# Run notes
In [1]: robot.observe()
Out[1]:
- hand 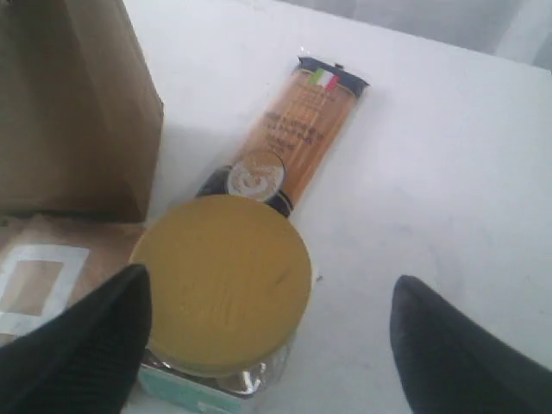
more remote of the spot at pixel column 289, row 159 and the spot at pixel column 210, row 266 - The spot at pixel column 289, row 159
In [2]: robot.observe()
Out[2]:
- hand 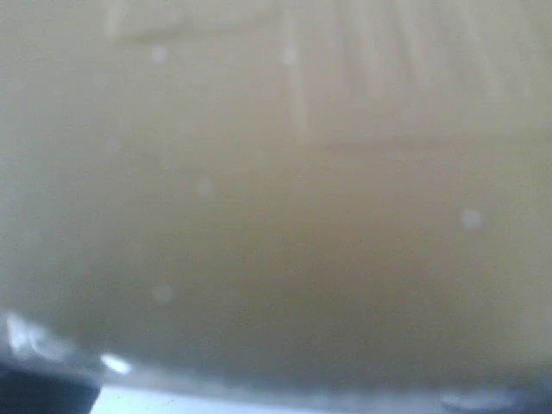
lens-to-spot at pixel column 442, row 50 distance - 21.5 cm
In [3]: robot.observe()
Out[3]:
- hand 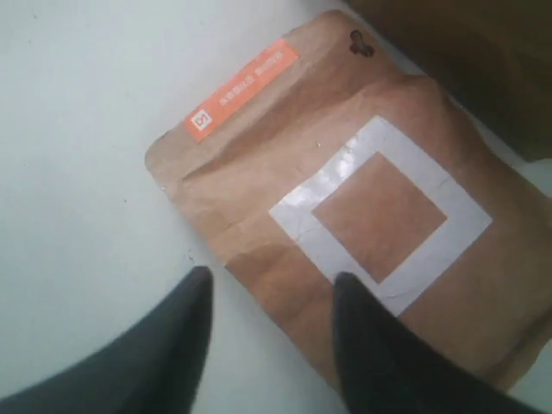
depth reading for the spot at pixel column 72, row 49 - 22.2 cm
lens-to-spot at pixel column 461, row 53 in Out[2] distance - 21.3 cm
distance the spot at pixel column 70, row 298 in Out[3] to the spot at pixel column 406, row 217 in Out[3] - 16.5 cm
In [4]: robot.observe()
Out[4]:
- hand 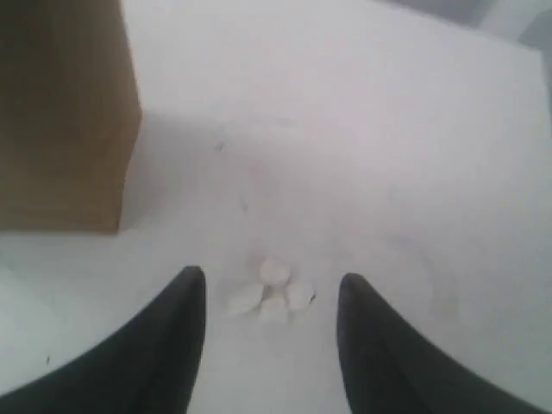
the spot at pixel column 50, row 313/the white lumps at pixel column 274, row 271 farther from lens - The white lumps at pixel column 274, row 271
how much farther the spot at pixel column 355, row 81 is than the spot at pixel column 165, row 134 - 8.5 cm
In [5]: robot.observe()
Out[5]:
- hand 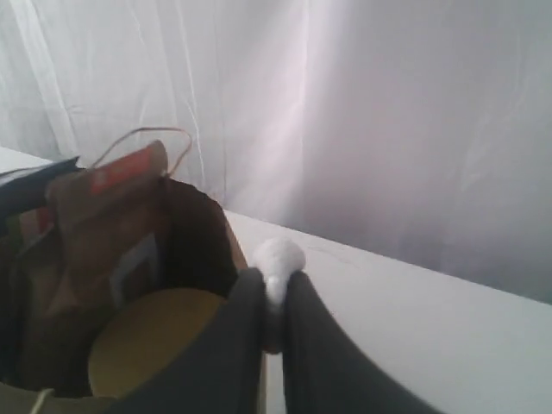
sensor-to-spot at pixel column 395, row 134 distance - 62.6 cm
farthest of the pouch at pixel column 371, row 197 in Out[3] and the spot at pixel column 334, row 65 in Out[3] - The spot at pixel column 334, row 65 in Out[3]
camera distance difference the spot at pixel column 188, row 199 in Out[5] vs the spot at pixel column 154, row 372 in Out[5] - 9.6 cm
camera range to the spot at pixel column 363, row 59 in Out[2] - 22.2 cm
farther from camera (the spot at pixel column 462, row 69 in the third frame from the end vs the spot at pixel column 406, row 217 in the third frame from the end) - The spot at pixel column 462, row 69 in the third frame from the end
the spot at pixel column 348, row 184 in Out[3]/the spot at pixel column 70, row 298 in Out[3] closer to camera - The spot at pixel column 348, row 184 in Out[3]
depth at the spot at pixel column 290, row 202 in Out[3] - 17.8 cm
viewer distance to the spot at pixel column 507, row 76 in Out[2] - 20.3 cm
